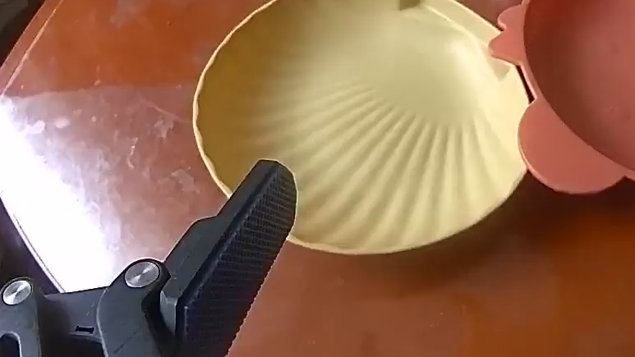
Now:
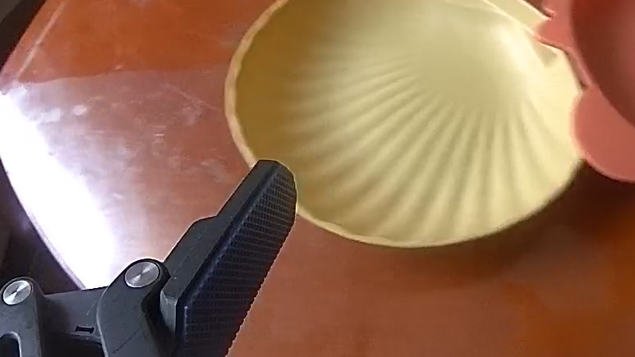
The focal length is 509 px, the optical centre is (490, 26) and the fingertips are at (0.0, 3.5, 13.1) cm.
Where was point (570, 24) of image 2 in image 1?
[522, 37]
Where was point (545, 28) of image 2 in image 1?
[497, 42]
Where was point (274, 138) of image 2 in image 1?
[234, 151]
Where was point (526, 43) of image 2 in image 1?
[480, 57]
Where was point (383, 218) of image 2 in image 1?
[335, 227]
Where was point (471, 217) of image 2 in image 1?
[419, 226]
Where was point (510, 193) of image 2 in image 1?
[458, 203]
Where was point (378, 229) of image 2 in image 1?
[329, 237]
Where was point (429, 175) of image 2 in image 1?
[382, 185]
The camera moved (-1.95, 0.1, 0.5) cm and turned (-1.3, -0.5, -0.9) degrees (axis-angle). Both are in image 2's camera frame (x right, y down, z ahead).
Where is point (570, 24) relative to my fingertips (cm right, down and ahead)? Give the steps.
Same point in image 1: (522, 37)
Lens distortion: small
Without the rotation = (522, 37) rotated by (1.3, 0.5, 0.9) degrees = (526, 26)
Parallax in x = 526 - 570 = -44 px
Pixels from centre = 526 - 490 = 36 px
Depth = (focal length * move right - pixels from centre * move ahead) / parallax = (509 * (-1.95) - 36 * 0.5) / (-44) = (-992.55 - 18) / (-44) = -1010.55 / (-44) = 23.0 cm
Right of the camera = (x - centre x) * depth / focal length = (570 - 490) * 23.0 / 509 = 3.6 cm
Down from the camera = (y - centre y) * depth / focal length = (24 - 26) * 23.0 / 509 = -0.1 cm
Offset = (right, down, depth) - fingertips = (3.6, -0.1, 23.0) - (0.0, 3.5, 13.1) = (3.6, -3.6, 9.9) cm
Between the fingers? no
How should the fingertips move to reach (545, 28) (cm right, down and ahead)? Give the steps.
Same point in image 1: (497, 42)
Lens distortion: small
Without the rotation = (497, 42) rotated by (1.3, 0.5, 0.9) degrees = (501, 31)
Parallax in x = 501 - 545 = -44 px
Pixels from centre = 501 - 490 = 11 px
Depth = (focal length * move right - pixels from centre * move ahead) / parallax = (509 * (-1.95) - 11 * 0.5) / (-44) = (-992.55 - 5.5) / (-44) = -998.05 / (-44) = 22.7 cm
Right of the camera = (x - centre x) * depth / focal length = (545 - 490) * 22.7 / 509 = 2.5 cm
Down from the camera = (y - centre y) * depth / focal length = (28 - 26) * 22.7 / 509 = 0.1 cm
Offset = (right, down, depth) - fingertips = (2.5, 0.1, 22.7) - (0.0, 3.5, 13.1) = (2.5, -3.4, 9.6) cm
Between the fingers? no
